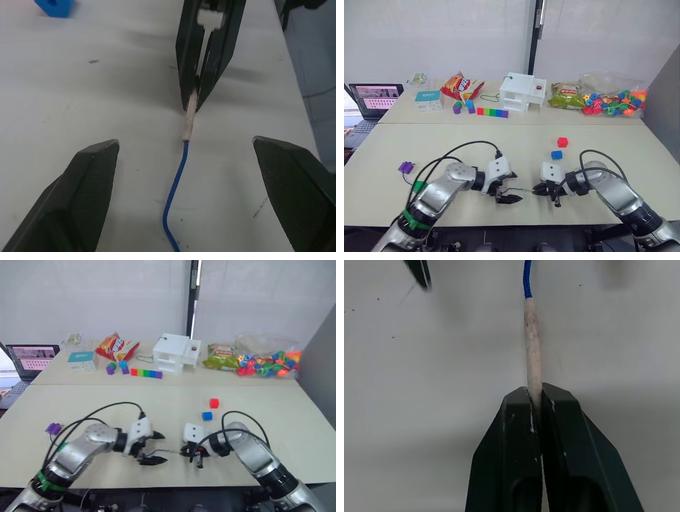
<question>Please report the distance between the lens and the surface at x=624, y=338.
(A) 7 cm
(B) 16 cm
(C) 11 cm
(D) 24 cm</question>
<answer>C</answer>
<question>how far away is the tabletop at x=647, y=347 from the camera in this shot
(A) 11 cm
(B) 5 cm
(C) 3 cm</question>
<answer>A</answer>
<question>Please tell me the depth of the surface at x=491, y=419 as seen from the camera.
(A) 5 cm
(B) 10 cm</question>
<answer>B</answer>
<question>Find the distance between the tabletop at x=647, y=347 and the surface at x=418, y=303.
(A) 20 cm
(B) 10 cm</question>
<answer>B</answer>
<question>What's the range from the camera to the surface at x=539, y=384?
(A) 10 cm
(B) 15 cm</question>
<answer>A</answer>
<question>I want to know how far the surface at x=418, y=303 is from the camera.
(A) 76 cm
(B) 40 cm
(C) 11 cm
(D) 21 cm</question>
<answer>C</answer>
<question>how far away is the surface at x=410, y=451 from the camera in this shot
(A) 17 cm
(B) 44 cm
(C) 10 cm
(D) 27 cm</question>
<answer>C</answer>
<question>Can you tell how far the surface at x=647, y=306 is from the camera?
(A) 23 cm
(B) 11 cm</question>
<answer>B</answer>
